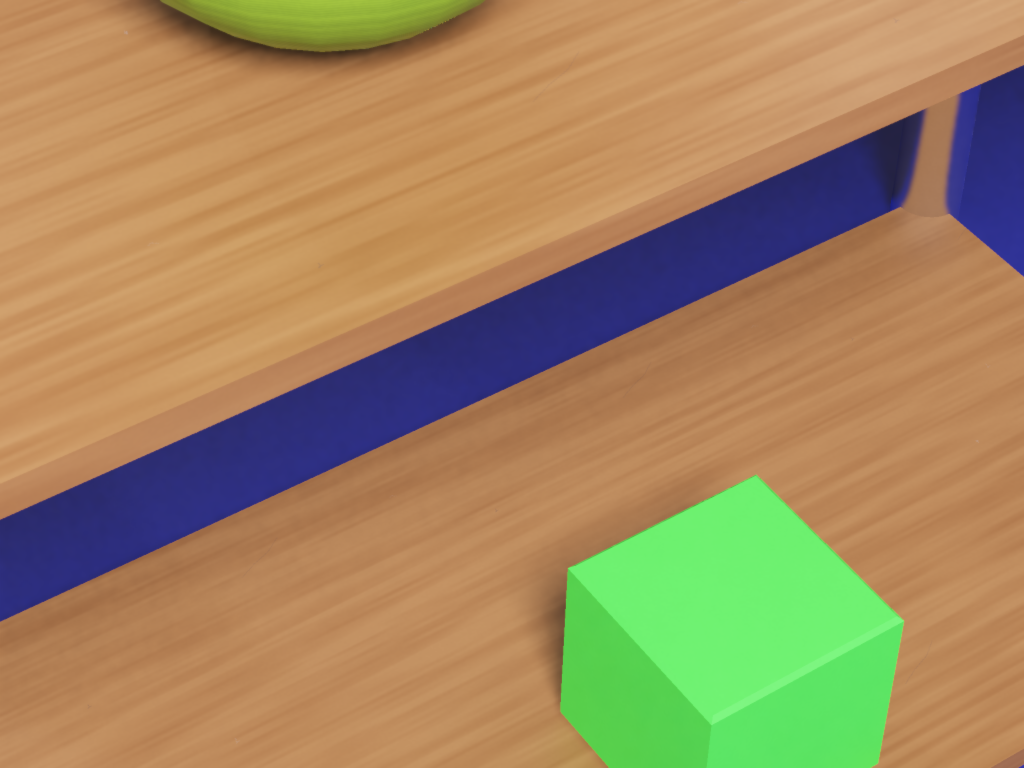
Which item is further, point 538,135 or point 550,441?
point 550,441

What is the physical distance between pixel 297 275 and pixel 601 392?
0.945 feet

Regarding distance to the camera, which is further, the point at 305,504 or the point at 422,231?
the point at 305,504

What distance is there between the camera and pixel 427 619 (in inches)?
24.74

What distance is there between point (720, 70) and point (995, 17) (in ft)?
0.153

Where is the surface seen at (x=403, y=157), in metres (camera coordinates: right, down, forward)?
(-0.016, -0.034, 0.417)

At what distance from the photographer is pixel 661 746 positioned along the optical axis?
0.572 meters

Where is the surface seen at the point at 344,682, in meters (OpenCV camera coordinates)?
(-0.037, 0.065, 0.615)

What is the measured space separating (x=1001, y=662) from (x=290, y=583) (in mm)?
160

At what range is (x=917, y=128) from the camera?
0.713 m

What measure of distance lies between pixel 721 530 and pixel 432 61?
0.586 feet

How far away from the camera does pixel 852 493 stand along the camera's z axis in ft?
2.162

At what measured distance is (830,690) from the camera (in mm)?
568

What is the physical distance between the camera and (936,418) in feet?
2.222

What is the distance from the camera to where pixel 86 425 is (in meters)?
0.376

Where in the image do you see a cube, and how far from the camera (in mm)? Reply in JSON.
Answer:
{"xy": [727, 644], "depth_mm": 561}

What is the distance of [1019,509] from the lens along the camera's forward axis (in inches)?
25.84

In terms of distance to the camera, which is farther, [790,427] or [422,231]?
[790,427]
